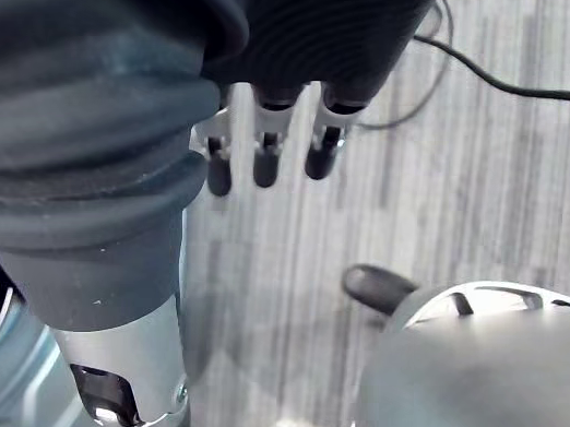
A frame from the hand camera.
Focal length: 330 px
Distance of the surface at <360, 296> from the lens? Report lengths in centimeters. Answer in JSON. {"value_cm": 58.1}
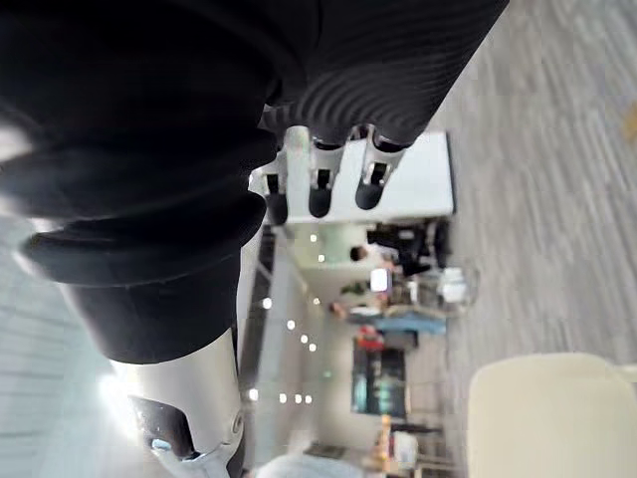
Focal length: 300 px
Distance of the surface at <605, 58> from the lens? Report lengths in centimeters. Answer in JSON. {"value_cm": 112.0}
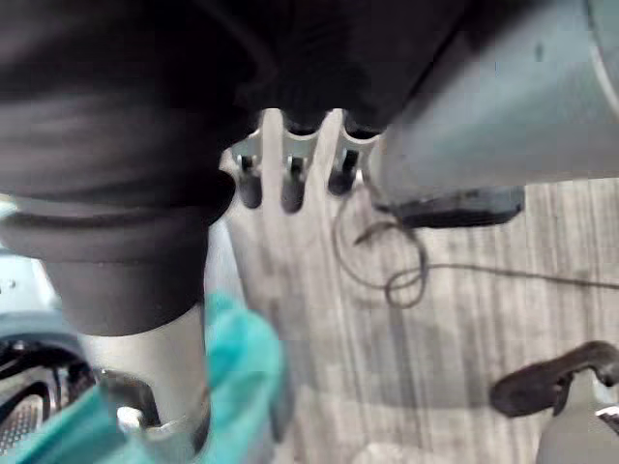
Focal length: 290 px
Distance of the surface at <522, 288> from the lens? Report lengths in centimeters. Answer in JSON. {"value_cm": 47.5}
